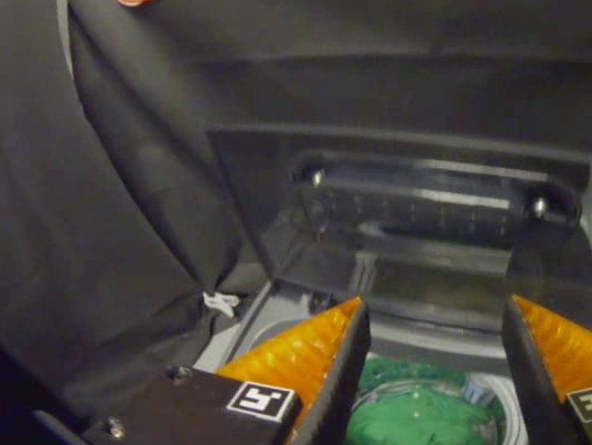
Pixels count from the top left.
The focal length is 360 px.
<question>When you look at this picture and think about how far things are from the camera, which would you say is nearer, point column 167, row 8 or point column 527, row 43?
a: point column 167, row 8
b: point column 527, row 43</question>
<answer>b</answer>
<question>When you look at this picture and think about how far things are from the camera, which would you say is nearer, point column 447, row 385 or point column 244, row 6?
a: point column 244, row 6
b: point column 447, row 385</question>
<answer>b</answer>
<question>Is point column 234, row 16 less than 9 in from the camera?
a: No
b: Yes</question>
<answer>a</answer>
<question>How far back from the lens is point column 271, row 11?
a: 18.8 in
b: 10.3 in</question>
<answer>a</answer>
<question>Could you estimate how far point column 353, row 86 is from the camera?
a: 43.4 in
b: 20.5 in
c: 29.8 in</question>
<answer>b</answer>
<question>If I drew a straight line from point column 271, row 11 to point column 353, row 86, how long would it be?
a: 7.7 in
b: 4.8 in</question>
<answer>a</answer>
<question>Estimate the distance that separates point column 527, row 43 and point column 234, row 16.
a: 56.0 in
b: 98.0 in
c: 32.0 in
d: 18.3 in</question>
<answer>d</answer>
